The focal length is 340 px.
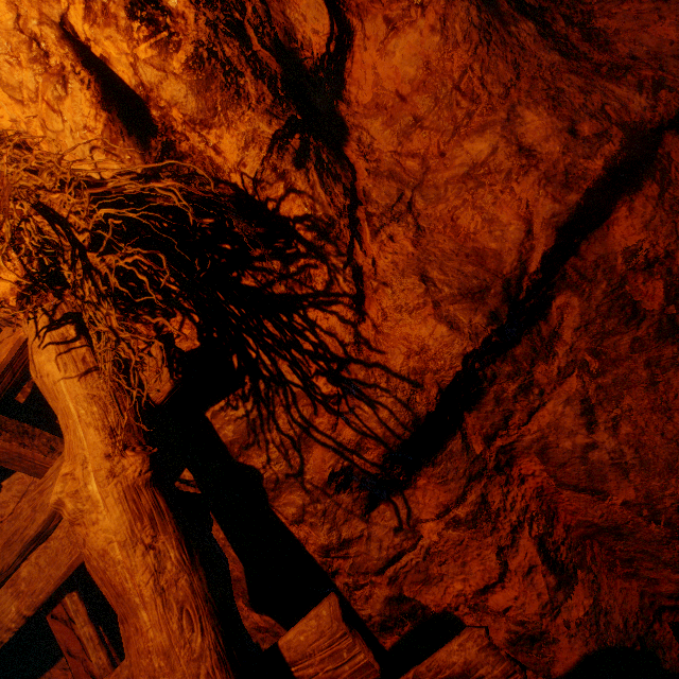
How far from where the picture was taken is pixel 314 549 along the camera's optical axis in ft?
5.17

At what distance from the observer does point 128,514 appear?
1.18 metres

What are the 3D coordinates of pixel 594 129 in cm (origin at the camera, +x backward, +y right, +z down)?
(-130, 98, -80)

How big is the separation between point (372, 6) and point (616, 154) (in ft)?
3.67

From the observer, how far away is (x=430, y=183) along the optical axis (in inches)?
59.6

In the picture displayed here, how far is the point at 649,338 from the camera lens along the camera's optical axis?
48.8 inches

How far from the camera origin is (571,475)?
1.31 m

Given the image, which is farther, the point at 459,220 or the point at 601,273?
the point at 459,220

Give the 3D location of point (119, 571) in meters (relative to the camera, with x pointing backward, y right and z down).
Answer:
(-1.12, -0.72, 0.76)

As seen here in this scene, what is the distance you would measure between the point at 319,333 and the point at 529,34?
155 cm

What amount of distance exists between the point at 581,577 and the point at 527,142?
173 cm

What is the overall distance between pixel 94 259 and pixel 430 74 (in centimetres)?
146

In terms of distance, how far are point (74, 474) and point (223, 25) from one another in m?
1.81

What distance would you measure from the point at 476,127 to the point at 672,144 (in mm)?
716

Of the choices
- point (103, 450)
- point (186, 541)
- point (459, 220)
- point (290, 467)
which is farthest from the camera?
point (290, 467)

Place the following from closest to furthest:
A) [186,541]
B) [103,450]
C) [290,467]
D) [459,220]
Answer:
[186,541] < [103,450] < [459,220] < [290,467]

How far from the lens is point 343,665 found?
108cm

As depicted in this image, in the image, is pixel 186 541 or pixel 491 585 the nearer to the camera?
pixel 186 541

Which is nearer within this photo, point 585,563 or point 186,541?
point 186,541

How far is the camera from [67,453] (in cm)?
136

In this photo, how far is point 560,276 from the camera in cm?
133

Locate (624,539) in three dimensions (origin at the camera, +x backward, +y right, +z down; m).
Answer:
(-1.31, 1.10, 0.77)

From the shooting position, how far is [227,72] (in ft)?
4.32
